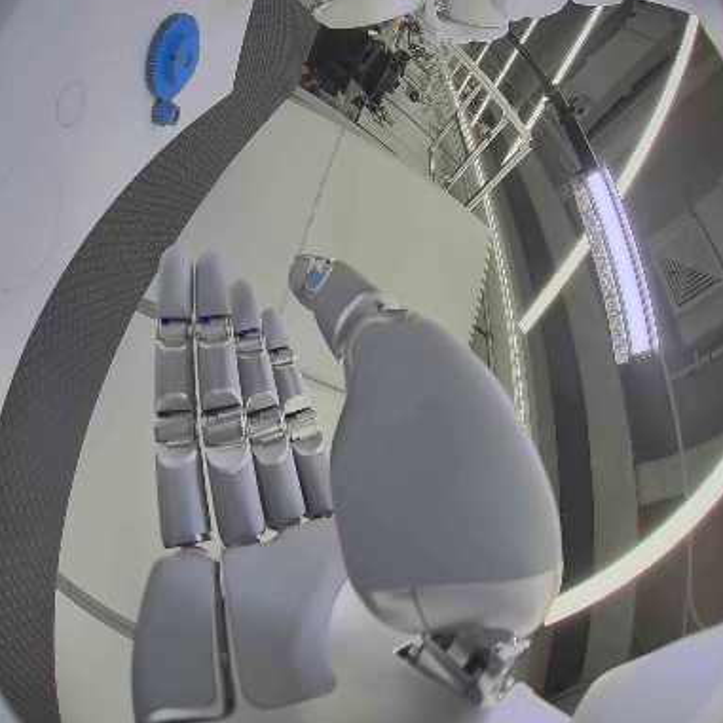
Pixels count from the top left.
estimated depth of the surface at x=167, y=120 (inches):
5.4
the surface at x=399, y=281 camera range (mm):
1044
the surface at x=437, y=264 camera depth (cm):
110.8
